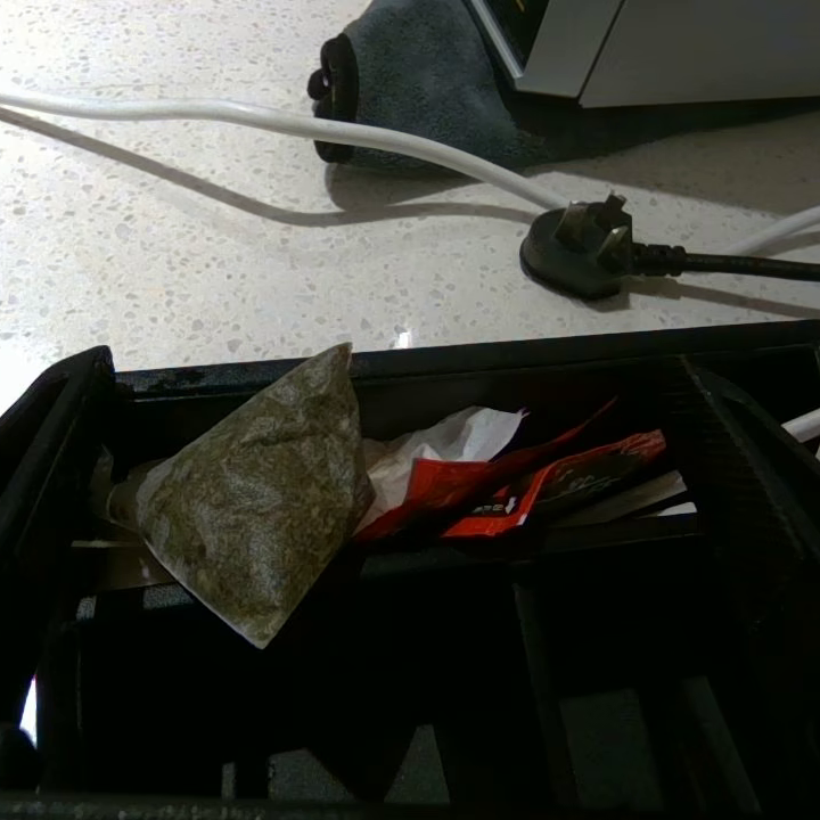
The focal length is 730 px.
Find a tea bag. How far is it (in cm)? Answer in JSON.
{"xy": [255, 501], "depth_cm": 11.6}
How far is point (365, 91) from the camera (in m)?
0.266
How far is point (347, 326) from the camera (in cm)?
25.7
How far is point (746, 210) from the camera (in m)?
0.313
